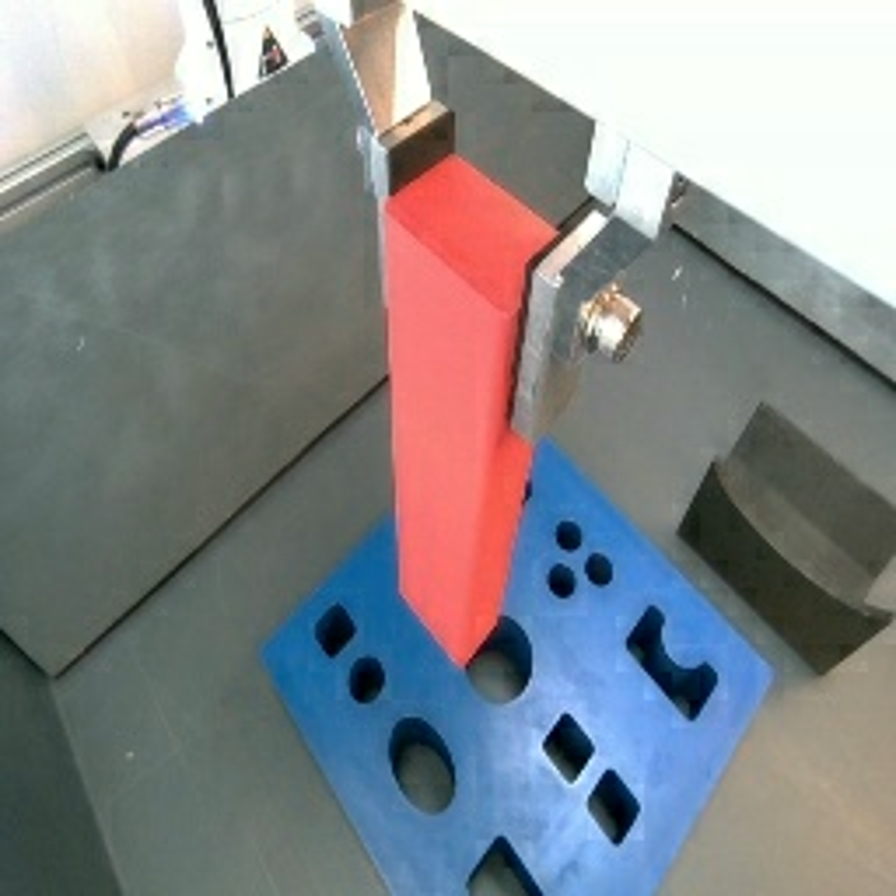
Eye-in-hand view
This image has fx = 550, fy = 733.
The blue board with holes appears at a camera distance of 0.327 metres.
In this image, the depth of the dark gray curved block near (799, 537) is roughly 0.418 metres.
